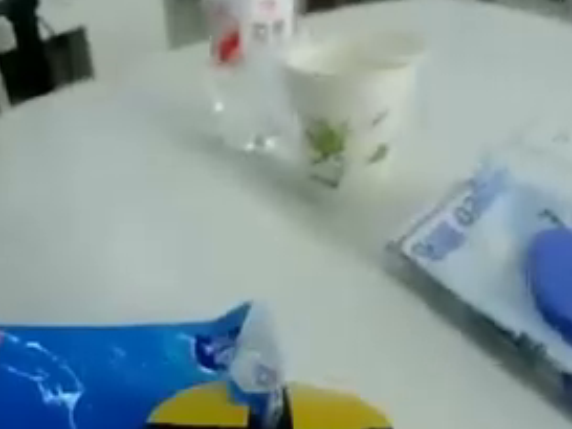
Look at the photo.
is the paper cup at (350, 82) thinner than 0.1 m across
yes
